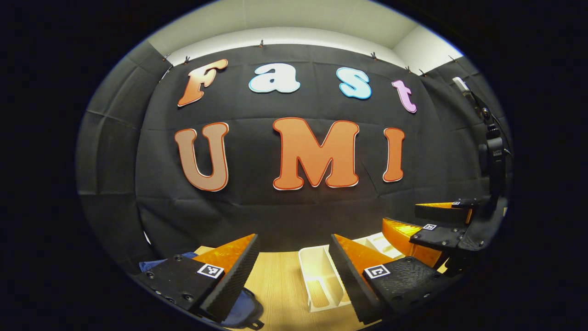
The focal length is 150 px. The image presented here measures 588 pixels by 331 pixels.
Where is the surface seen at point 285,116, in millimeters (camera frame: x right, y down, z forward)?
(-29, -250, 557)

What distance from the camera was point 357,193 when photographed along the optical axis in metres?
0.623

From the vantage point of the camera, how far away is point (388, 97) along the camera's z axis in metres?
0.586

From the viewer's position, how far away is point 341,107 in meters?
0.572

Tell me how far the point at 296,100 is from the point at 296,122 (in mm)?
119

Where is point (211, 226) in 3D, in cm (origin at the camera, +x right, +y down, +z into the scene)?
(-41.7, 32.1, 61.4)

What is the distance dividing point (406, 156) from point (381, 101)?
0.358 meters

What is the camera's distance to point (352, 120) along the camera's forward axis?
22.97 inches

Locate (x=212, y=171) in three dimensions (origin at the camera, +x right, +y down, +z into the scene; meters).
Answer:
(-0.343, 0.002, 0.558)

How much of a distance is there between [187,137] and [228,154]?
0.239m

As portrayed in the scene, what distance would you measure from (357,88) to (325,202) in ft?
2.127

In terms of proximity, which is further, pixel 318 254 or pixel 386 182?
pixel 386 182

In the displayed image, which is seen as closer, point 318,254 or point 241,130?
point 318,254

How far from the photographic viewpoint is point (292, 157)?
57.5 centimetres

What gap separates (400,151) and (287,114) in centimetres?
59.8

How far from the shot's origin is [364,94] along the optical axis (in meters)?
0.576

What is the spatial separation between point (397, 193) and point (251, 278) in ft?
2.702

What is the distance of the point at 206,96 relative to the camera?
1.724ft

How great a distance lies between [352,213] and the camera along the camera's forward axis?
0.638m

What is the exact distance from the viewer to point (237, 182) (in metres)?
0.579
